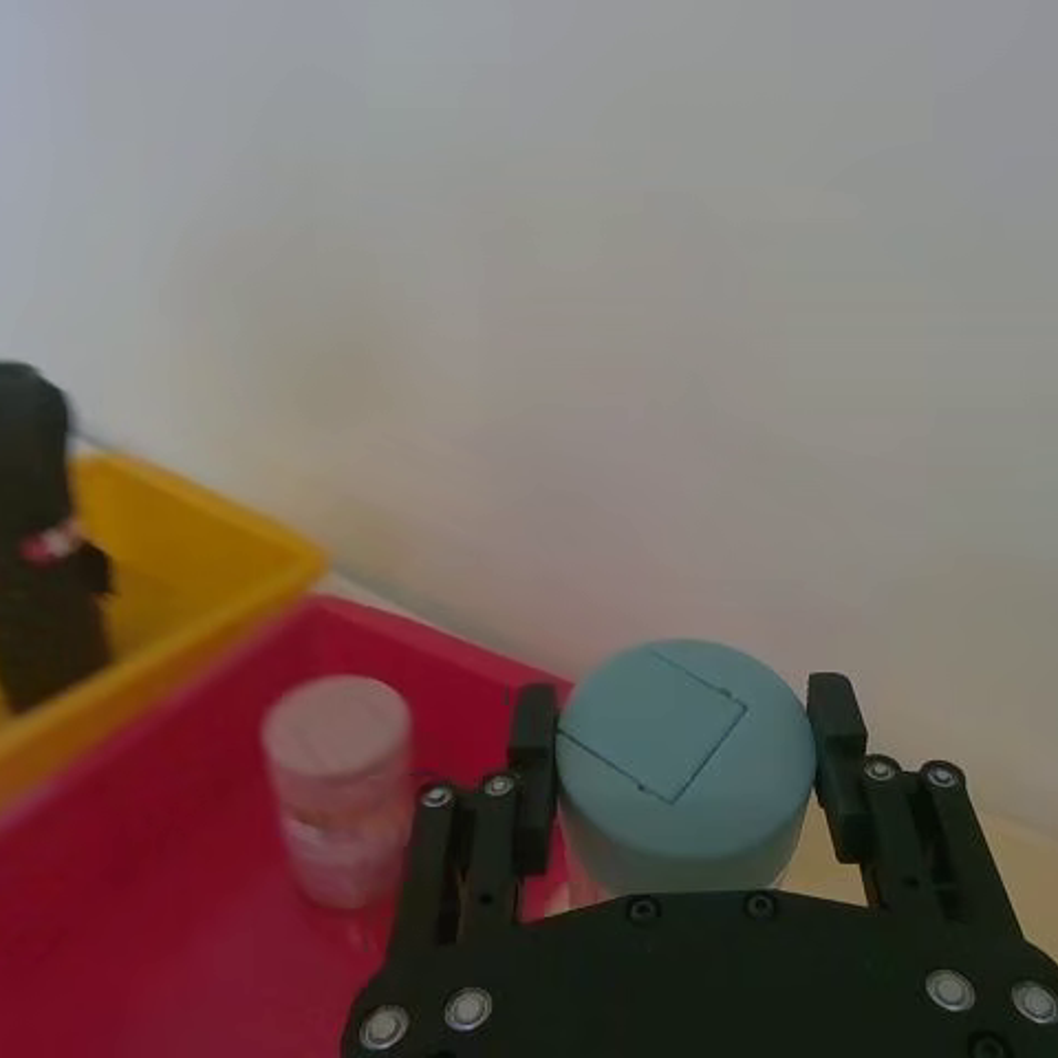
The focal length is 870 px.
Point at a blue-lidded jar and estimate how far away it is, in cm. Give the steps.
Location: (684, 761)
Edges: (559, 770), (814, 760)
Span in the image = sqrt((814 - 559)^2 + (770 - 760)^2) = 255 px
Real span ≈ 4.7 cm
Depth = focal length * real span / span in the image = 870 * 4.7 / 255 = 16.0 cm
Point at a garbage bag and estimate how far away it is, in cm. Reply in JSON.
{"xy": [23, 574], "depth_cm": 36.8}
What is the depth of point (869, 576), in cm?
35.8
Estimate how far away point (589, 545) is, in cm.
43.0
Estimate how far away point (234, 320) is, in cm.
50.1
